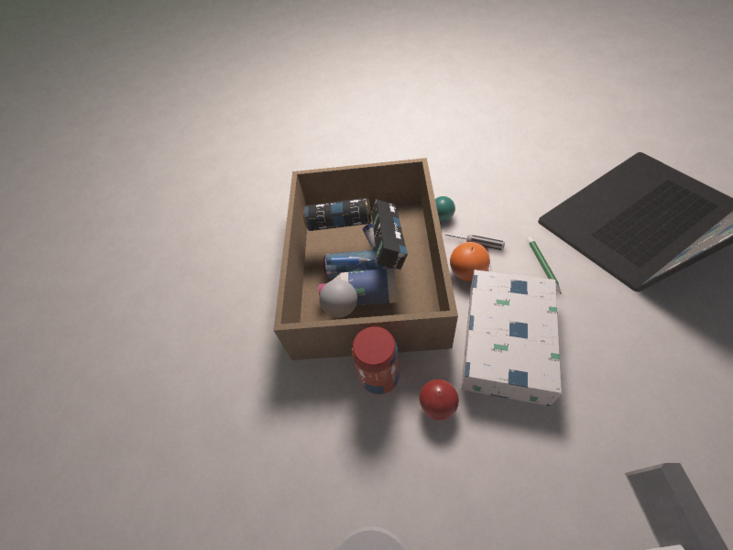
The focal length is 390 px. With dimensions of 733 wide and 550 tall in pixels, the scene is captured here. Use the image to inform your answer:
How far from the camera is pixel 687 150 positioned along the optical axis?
961 mm

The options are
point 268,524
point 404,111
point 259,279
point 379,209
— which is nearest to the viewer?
point 268,524

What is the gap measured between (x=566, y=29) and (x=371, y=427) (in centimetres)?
150.6

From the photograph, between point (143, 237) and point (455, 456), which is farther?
point (143, 237)

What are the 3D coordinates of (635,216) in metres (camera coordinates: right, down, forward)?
(0.579, -0.125, 0.840)

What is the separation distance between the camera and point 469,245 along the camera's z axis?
766 millimetres

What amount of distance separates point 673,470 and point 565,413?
0.436 metres

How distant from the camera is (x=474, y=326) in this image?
2.202 feet

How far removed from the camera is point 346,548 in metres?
0.541

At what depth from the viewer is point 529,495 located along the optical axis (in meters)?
0.572

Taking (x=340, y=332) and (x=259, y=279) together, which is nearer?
(x=340, y=332)

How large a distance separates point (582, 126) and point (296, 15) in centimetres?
130.5

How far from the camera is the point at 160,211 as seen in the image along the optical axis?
102.2 centimetres

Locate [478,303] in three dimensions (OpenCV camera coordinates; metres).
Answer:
(0.200, 0.052, 0.696)

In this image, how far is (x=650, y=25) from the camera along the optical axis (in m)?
1.338

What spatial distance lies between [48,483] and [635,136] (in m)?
1.461

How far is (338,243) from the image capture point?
89.2 centimetres
